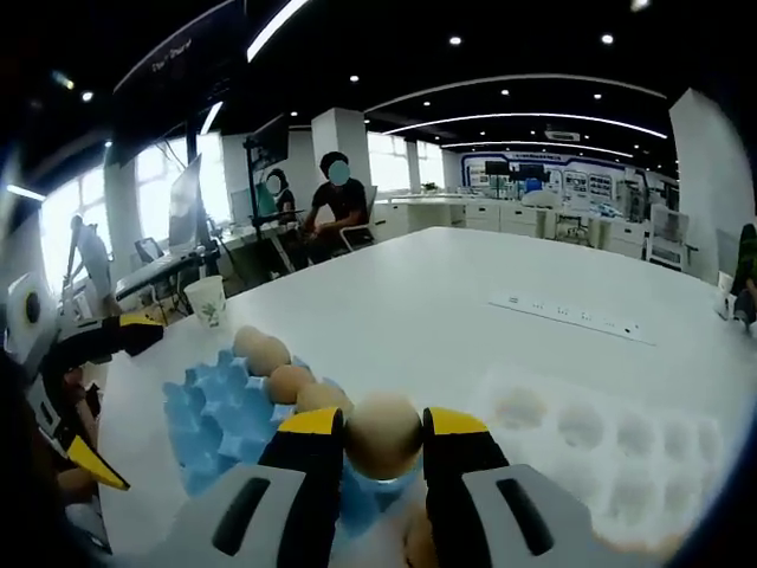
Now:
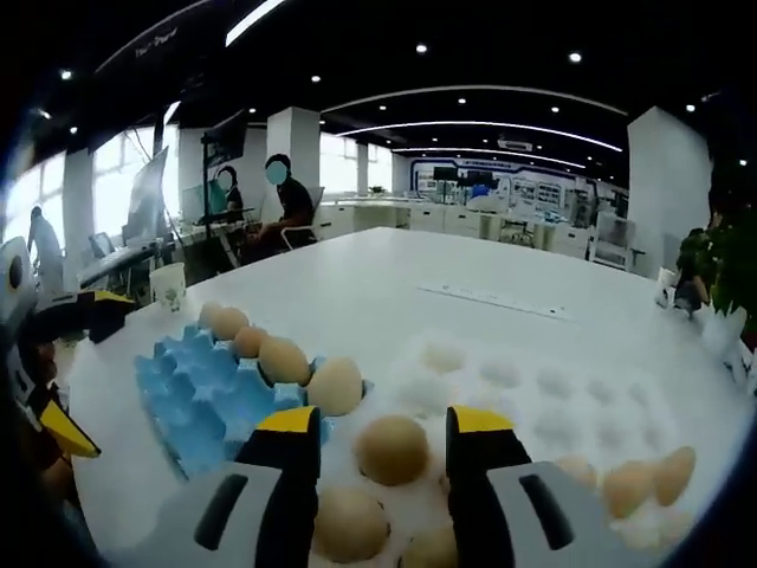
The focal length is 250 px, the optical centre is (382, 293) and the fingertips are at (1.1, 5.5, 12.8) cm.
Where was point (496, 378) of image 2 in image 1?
[573, 428]
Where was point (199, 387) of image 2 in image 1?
[227, 435]
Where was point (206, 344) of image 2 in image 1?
[240, 377]
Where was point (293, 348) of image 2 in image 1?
[335, 388]
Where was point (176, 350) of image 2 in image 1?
[209, 380]
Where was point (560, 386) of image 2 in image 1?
[640, 435]
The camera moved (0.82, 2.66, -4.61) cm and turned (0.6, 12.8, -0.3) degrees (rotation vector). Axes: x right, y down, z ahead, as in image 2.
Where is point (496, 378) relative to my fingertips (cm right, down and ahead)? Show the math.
Match in image 1: (573, 428)
Lens distortion: too large to triangulate
Estimated depth ≈ 18.2 cm
Right of the camera ≈ 9.3 cm
Down from the camera ≈ 6.9 cm
Offset = (right, down, depth) − fingertips = (9.3, 6.9, 18.2) − (1.1, 5.5, 12.8) = (8.2, 1.4, 5.4) cm
Would the fingertips close on that exact spot? no
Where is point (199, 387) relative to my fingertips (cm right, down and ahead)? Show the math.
Match in image 1: (227, 435)
Lens distortion: too large to triangulate
Estimated depth ≈ 14.4 cm
Right of the camera ≈ -14.1 cm
Down from the camera ≈ 7.2 cm
Offset = (right, down, depth) − fingertips = (-14.1, 7.2, 14.4) − (1.1, 5.5, 12.8) = (-15.2, 1.7, 1.6) cm
Would the fingertips close on that exact spot? no
